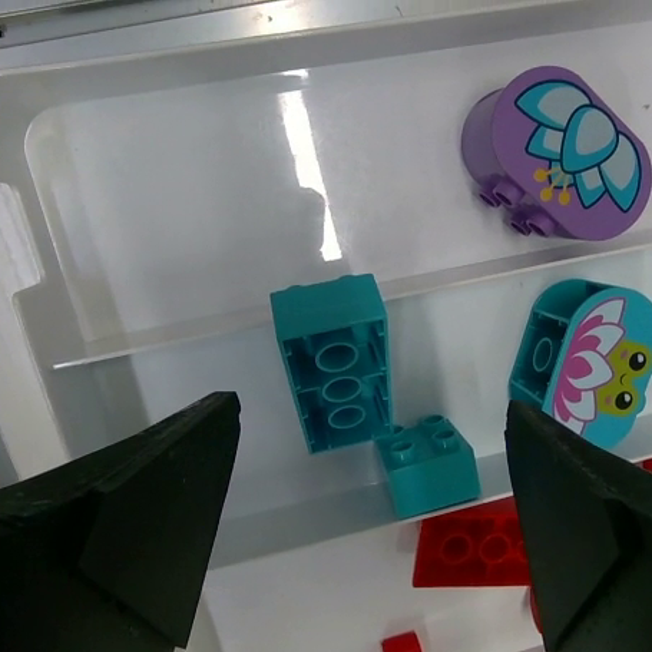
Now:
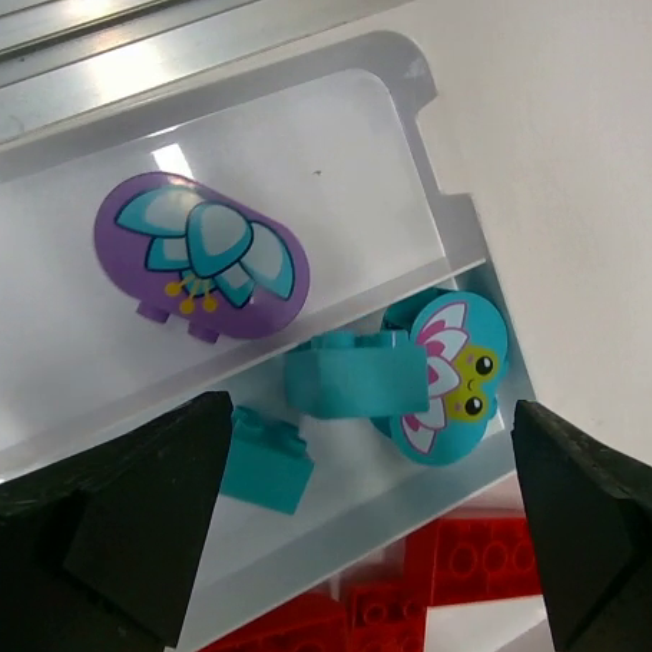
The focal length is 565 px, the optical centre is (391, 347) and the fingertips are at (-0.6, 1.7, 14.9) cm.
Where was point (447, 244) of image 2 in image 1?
out of view
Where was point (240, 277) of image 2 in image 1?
[595, 180]
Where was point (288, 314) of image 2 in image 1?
[622, 225]
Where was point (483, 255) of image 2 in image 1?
out of view
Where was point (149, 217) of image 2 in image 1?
[542, 105]
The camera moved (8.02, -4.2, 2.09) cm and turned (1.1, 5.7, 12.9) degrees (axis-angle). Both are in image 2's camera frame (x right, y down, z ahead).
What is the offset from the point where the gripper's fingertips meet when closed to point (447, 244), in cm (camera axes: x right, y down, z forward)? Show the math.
Match in image 1: out of view, so can't triangulate
Depth by eye ~ 21.7 cm
Right of the camera = (x - centre x) * depth / focal length = (447 - 391) * 21.7 / 565 = 2.2 cm
Down from the camera = (y - centre y) * depth / focal length = (244 - 347) * 21.7 / 565 = -4.0 cm
Offset = (right, down, depth) - fingertips = (2.2, -4.0, 21.7) - (-0.6, 1.7, 14.9) = (2.8, -5.7, 6.8) cm
Between the fingers? no
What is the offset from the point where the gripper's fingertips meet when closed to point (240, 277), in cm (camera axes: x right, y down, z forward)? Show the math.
Match in image 1: (595, 180)
Lens distortion: small
Corrected for the turn = (595, 180) rotated by (-1.1, -5.7, -12.9) degrees = (494, 162)
Parallax in x = 494 - 240 = 254 px
Pixels from centre = 494 - 391 = 103 px
Depth = (focal length * move right - pixels from centre * move ahead) / parallax = (565 * 8.02 - 103 * 2.09) / 254 = (4531.3 - 215.27) / 254 = 4316.03 / 254 = 17.0 cm
Right of the camera = (x - centre x) * depth / focal length = (240 - 391) * 17.0 / 565 = -4.5 cm
Down from the camera = (y - centre y) * depth / focal length = (277 - 347) * 17.0 / 565 = -2.1 cm
Offset = (right, down, depth) - fingertips = (-4.5, -2.1, 17.0) - (-0.6, 1.7, 14.9) = (-3.9, -3.8, 2.1) cm
Between the fingers? no
